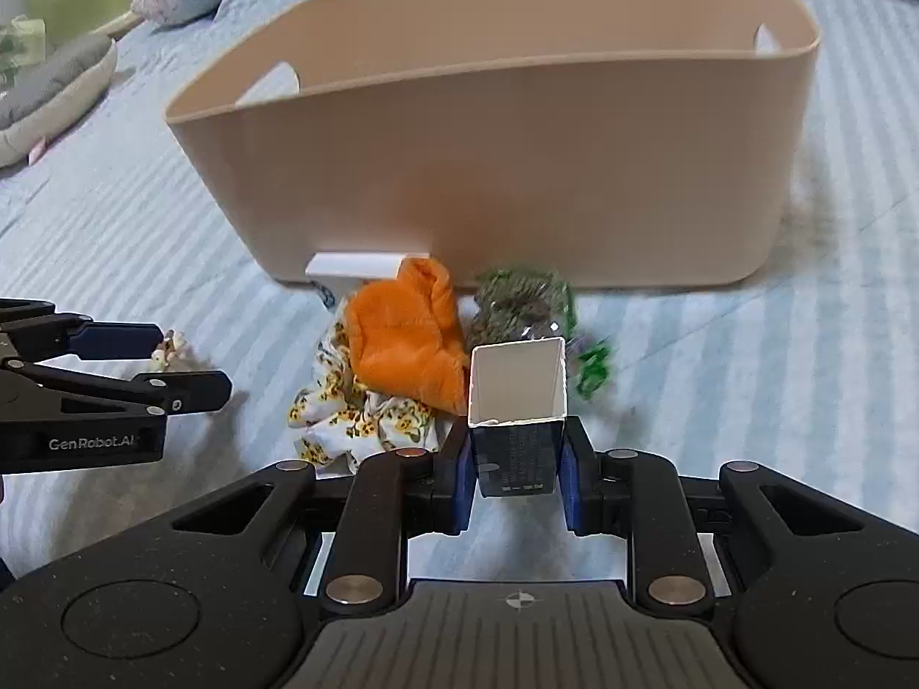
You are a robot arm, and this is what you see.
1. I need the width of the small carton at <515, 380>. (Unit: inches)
0.8 inches, roughly.
